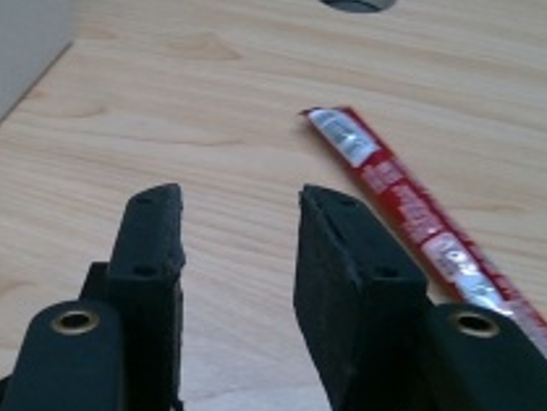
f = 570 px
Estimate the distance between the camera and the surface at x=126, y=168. 23 cm.
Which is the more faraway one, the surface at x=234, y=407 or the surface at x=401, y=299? The surface at x=234, y=407.
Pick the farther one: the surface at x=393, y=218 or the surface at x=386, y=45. The surface at x=386, y=45.
